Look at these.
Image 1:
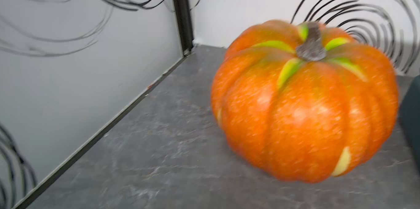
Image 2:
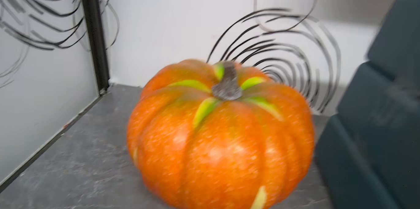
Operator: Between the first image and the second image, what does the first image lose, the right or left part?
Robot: right
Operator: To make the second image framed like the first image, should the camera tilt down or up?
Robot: down
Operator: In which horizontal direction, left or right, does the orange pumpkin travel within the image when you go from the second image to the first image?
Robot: right
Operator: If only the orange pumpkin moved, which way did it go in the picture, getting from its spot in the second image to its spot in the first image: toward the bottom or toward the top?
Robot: toward the top
